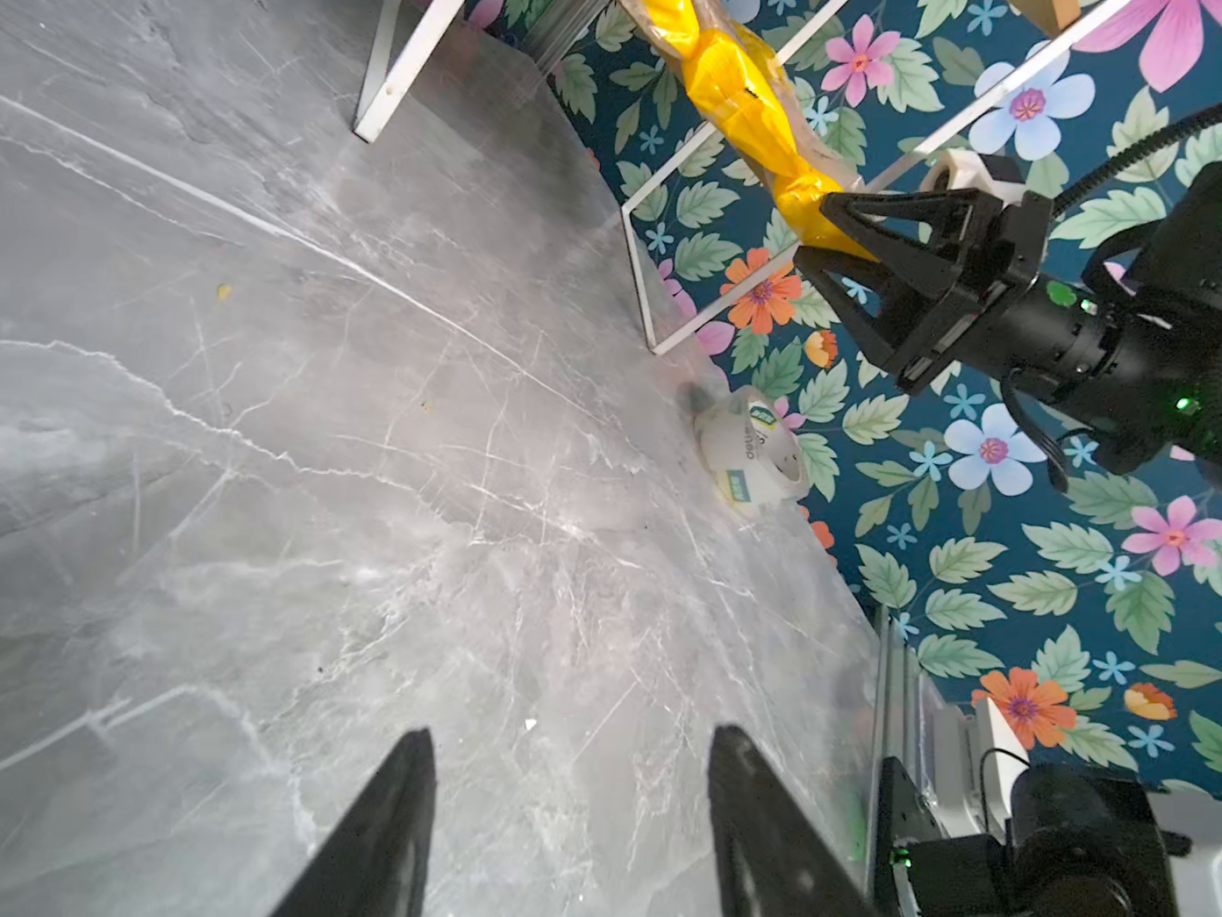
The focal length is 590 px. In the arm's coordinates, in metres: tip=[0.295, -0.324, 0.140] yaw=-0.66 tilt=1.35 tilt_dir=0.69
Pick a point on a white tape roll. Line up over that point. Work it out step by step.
White tape roll: pixel (750, 461)
Spot straight below the gripper: (246, 894)
Offset right in the picture ≈ 0.278 m
Offset up in the picture ≈ 0.291 m
Picture right, in the arm's axes = (cos(yaw), sin(yaw)) = (cos(-0.66), sin(-0.66)) = (0.790, -0.613)
Picture up, in the arm's axes = (-sin(yaw), cos(yaw)) = (0.613, 0.790)
Move = offset right × picture right + offset up × picture up = 0.278 × (0.790, -0.613) + 0.291 × (0.613, 0.790) = (0.398, 0.059) m
New position = tip + move = (0.295, -0.324) + (0.398, 0.059) = (0.693, -0.265) m
Length of the move = √(0.398² + 0.059²) = 0.402 m
Lined up to begin with (within 0.02 m)? 0.402 ≥ 0.02, so no
